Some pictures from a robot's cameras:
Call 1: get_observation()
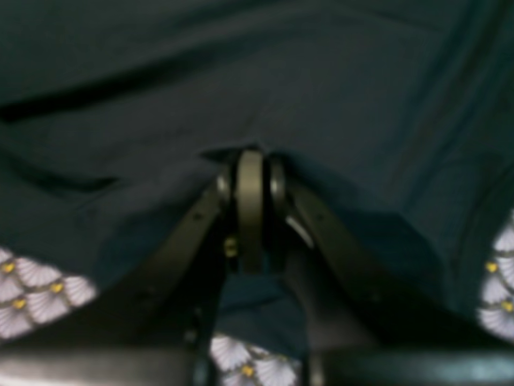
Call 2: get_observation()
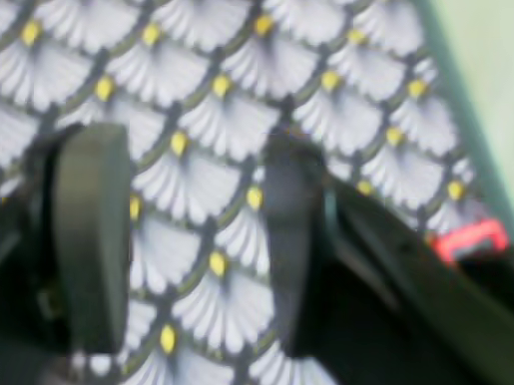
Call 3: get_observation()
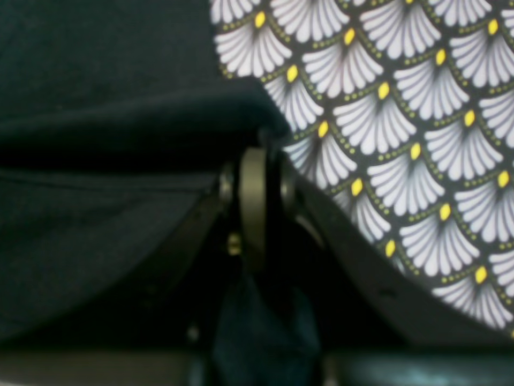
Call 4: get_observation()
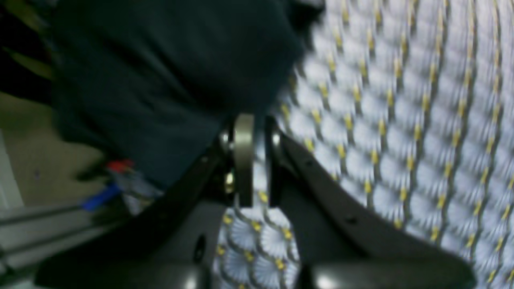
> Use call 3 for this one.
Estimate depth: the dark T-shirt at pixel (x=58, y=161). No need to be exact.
It's roughly 12 cm from the lens.
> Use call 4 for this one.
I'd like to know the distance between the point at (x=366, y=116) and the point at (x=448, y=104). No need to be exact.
Best guess: 7 cm.
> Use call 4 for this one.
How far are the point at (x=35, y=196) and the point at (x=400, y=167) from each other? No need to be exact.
It's about 149 cm.
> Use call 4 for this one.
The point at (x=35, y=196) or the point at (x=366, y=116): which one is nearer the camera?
That's the point at (x=366, y=116).
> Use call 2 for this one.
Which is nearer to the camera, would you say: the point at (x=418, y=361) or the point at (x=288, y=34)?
Going with the point at (x=418, y=361).
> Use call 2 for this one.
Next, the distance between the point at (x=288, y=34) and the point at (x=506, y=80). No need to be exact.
They're about 10 cm apart.
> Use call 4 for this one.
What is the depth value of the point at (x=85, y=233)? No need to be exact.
I'd say 26 cm.
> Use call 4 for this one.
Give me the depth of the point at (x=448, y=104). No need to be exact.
19 cm.
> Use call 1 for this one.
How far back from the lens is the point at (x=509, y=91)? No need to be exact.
24 cm from the camera.
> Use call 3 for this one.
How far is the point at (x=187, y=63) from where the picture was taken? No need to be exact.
It's 13 cm away.
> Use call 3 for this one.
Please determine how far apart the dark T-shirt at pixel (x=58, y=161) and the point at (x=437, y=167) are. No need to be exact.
It's about 16 cm.
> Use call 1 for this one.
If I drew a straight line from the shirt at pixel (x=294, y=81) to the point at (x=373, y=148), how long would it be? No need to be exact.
The distance is about 9 cm.
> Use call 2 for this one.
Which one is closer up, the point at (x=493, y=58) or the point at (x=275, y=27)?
The point at (x=275, y=27) is in front.
